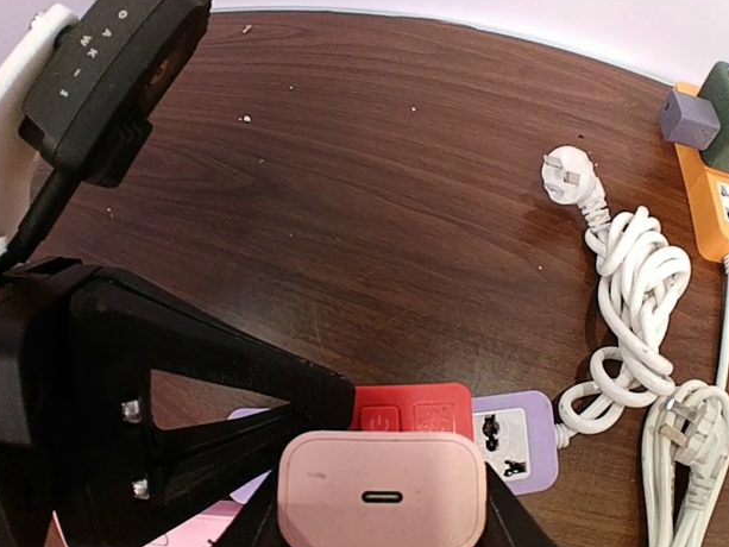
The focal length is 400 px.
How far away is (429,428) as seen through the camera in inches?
4.63

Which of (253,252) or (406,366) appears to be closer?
(406,366)

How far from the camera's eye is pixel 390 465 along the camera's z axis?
75 mm

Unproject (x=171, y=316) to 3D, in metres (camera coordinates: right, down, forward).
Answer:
(-0.043, 0.010, 0.084)

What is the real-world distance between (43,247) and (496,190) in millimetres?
390

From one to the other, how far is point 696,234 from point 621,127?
0.347 ft

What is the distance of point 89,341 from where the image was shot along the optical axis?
0.214ft

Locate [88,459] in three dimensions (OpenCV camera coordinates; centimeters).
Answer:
(-5.9, 4.0, 6.6)

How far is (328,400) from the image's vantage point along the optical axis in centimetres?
11.0

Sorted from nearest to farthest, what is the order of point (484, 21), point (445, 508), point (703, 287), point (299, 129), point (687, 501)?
point (445, 508) → point (687, 501) → point (703, 287) → point (299, 129) → point (484, 21)

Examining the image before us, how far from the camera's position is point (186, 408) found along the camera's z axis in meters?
0.22

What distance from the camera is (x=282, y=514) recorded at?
71mm

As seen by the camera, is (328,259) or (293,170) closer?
(328,259)

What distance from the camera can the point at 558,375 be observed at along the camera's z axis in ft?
0.66

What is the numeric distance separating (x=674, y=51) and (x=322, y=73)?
34.4 cm

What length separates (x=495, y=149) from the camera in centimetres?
26.9

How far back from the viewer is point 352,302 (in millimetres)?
236

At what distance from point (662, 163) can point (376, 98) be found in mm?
238

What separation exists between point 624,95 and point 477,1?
0.17m

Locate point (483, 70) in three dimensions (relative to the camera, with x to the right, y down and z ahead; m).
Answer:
(0.101, -0.173, 0.305)

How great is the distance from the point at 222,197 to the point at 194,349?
0.22 m

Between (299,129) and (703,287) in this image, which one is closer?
(703,287)

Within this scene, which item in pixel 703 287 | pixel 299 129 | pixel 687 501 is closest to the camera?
pixel 687 501
